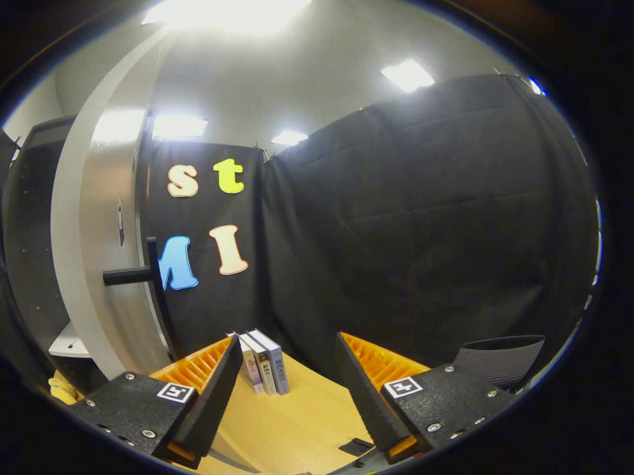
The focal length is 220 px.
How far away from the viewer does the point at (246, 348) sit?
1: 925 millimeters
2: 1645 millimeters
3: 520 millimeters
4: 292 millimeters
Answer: 3
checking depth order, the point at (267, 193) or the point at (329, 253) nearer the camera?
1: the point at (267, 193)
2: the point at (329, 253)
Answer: 2
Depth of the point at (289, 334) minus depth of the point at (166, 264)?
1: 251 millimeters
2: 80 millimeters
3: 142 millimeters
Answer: 1
